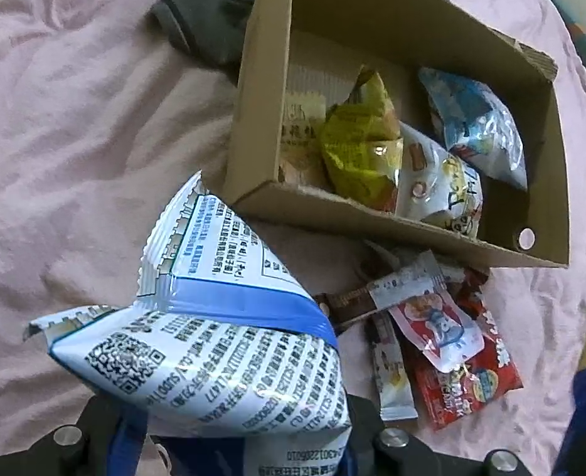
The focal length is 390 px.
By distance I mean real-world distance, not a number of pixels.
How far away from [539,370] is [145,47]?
1.543 ft

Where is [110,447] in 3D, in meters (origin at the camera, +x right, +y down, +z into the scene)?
(-0.039, 0.046, 0.069)

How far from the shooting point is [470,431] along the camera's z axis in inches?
10.09

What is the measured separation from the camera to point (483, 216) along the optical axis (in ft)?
1.200

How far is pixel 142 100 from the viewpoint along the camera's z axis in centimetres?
25.9

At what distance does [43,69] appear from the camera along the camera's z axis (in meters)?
0.233

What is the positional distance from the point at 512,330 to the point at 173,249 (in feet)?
1.124

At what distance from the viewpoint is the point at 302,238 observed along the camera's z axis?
0.264 m

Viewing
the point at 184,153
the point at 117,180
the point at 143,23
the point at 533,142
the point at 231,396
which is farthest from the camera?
the point at 533,142

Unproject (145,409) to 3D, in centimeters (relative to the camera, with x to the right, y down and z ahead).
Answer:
(-2.8, 3.3, 6.5)

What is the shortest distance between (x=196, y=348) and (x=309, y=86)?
0.882 feet

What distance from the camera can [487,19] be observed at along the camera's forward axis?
702 millimetres

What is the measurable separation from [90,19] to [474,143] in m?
0.342

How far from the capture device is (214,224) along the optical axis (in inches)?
4.39

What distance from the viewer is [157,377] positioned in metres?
0.064

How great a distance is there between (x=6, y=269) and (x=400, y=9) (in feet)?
1.061

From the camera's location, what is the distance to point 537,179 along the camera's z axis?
0.315 m

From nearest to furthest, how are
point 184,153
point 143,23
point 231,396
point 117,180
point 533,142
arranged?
point 231,396 → point 117,180 → point 184,153 → point 143,23 → point 533,142

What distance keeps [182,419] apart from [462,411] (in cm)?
23.3

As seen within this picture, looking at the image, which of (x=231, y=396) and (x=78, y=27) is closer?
(x=231, y=396)

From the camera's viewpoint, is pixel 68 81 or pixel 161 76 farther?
pixel 161 76

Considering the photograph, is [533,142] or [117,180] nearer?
[117,180]

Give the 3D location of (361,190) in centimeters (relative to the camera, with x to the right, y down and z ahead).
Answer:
(4.2, -2.9, 23.3)
